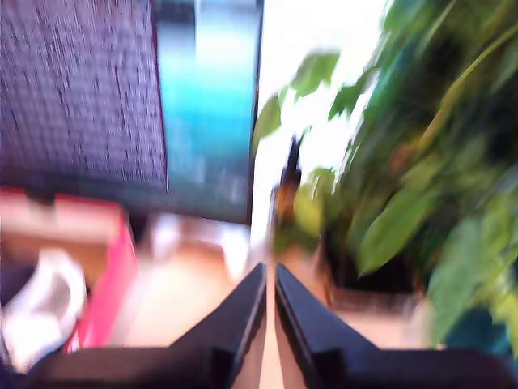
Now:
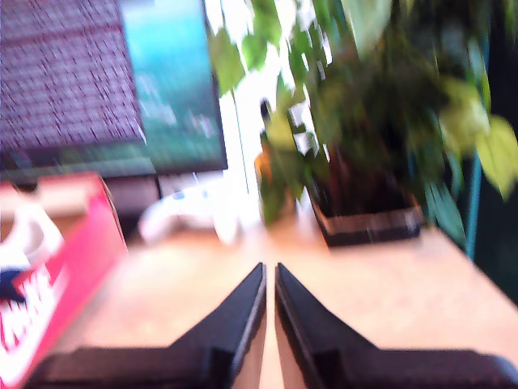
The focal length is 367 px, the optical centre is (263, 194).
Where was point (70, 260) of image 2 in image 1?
[94, 312]
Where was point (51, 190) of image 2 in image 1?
[68, 212]
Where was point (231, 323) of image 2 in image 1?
on the gripper
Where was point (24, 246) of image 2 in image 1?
[46, 289]
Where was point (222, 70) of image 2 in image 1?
[264, 138]
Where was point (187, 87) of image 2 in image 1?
[223, 151]
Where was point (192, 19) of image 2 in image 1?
[241, 89]
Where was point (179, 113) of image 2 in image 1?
[210, 171]
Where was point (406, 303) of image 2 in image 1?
out of view
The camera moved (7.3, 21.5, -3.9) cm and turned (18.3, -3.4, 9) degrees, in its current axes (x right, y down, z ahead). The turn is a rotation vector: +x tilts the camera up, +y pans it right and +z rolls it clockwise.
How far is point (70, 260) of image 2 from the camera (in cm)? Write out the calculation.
Match in image 1: (94, 312)
Lens distortion: small
With the camera's turn undone = (94, 312) rotated by (-18.3, 3.4, -9) degrees = (125, 486)
Parallax in y = 486 − 260 = 226 px
Pixels from centre = 486 − 194 = 292 px
Depth = (focal length × move down − pixels from centre × move ahead) / parallax = (367 × 21.5 − 292 × (-3.9)) / 226 = (7890.5 − (-1138.8)) / 226 = 9029.3 / 226 = 40.0 cm
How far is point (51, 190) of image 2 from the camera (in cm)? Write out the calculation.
Match in image 1: (68, 212)
Lens distortion: small
With the camera's turn undone = (68, 212) rotated by (-18.3, 3.4, -9) degrees = (95, 364)
Parallax in y = 364 − 190 = 174 px
Pixels from centre = 364 − 194 = 170 px
Depth = (focal length × move down − pixels from centre × move ahead) / parallax = (367 × 21.5 − 170 × (-3.9)) / 174 = (7890.5 − (-663)) / 174 = 8553.5 / 174 = 49.2 cm
